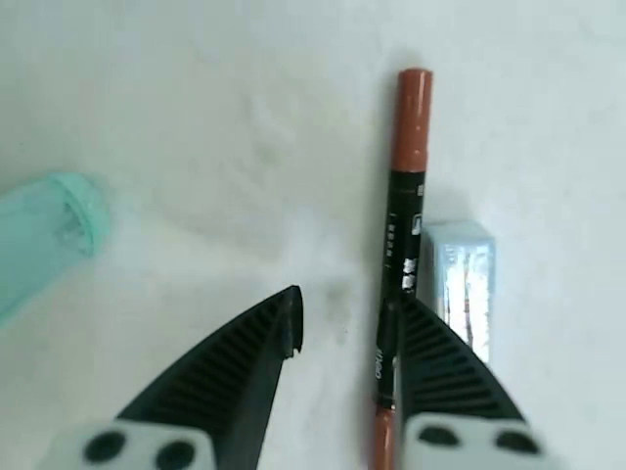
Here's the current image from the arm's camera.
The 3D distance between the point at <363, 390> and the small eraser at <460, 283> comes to 5.0cm.
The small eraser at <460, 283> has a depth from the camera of 12.4cm.
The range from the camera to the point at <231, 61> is 10.9cm.
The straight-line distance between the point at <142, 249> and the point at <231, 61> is 5.8cm.
